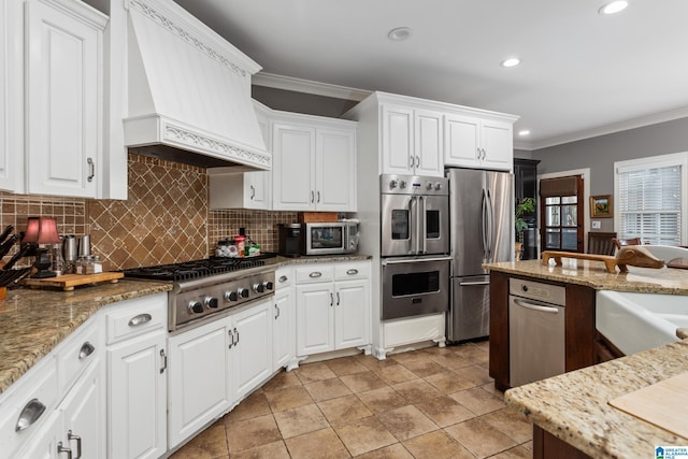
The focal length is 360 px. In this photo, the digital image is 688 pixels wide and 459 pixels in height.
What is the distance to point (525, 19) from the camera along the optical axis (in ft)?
8.45

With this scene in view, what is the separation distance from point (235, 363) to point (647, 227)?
5.69 metres

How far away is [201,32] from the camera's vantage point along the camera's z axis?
2307mm

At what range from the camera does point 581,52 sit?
3.07m

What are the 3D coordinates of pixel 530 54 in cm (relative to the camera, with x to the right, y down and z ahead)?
(163, -153, 312)

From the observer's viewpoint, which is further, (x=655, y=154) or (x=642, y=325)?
(x=655, y=154)

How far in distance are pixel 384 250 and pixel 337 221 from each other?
55 centimetres

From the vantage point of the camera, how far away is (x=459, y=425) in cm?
218

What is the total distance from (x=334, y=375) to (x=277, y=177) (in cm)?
176

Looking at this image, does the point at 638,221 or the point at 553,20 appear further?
the point at 638,221

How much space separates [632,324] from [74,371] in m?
1.92

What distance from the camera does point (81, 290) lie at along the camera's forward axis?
1.67 meters

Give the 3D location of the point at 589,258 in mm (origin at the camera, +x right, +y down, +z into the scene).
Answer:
(1569, 185, 2279)

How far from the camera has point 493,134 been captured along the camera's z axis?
3.85m

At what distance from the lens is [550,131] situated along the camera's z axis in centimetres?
573

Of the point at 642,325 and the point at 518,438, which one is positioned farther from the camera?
the point at 518,438

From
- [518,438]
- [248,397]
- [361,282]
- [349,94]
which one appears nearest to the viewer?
[518,438]

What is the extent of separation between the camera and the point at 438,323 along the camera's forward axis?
3.57 metres

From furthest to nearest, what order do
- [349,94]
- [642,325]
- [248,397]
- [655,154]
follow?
[655,154] > [349,94] > [248,397] > [642,325]

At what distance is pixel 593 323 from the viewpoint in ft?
6.27

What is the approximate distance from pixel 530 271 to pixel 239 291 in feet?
6.12

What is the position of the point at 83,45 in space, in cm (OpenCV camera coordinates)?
(-127, -90, 174)

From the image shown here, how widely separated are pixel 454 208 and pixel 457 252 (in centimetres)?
44
